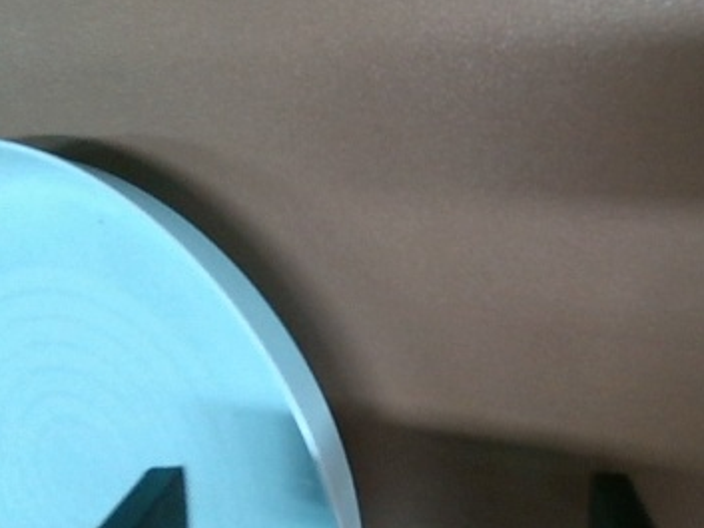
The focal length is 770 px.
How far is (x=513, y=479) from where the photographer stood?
6.24 inches

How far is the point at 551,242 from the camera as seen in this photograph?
0.465 feet

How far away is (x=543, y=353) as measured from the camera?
0.148 meters

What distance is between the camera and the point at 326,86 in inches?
6.13

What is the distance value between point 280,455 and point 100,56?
0.099 m

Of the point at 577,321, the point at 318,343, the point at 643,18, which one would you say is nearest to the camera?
the point at 643,18

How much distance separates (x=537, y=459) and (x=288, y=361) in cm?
5.5

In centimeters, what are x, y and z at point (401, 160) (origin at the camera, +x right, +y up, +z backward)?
(1.0, 2.1, -15.2)

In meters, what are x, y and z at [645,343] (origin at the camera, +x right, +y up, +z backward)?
(0.054, -0.015, -0.138)

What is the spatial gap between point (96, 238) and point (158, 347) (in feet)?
0.096

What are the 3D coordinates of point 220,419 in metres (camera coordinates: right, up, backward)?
(-0.030, -0.036, -0.185)

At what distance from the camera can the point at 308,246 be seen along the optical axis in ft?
0.550

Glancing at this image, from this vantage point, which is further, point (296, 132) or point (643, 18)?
point (296, 132)

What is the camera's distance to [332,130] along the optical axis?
158 mm

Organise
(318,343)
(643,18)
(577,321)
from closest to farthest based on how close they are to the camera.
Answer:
(643,18) → (577,321) → (318,343)

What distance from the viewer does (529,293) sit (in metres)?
0.146

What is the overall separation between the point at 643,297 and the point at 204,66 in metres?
0.103

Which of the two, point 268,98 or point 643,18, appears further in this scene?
point 268,98

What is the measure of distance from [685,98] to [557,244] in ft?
0.114

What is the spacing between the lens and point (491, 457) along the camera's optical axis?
160 millimetres

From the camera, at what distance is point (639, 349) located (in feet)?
0.456
